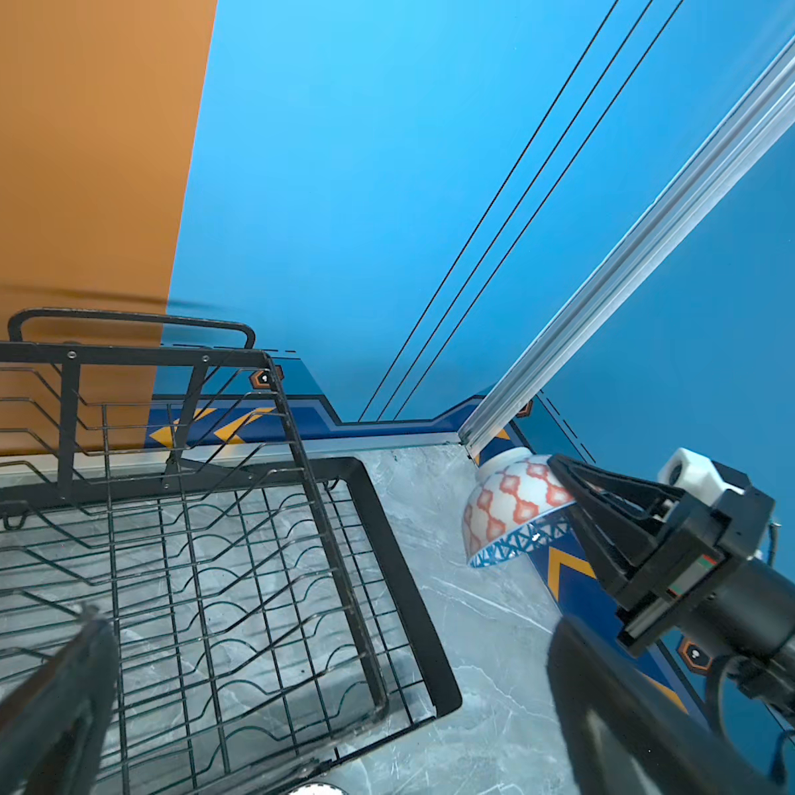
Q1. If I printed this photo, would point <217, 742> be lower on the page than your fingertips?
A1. yes

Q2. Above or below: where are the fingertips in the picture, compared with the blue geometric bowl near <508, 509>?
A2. below

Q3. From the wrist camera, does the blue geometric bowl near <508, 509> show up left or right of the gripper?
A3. right

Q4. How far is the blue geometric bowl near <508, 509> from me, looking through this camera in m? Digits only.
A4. 0.303

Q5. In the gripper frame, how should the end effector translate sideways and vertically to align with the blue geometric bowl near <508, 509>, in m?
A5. 0.120 right, then 0.116 down

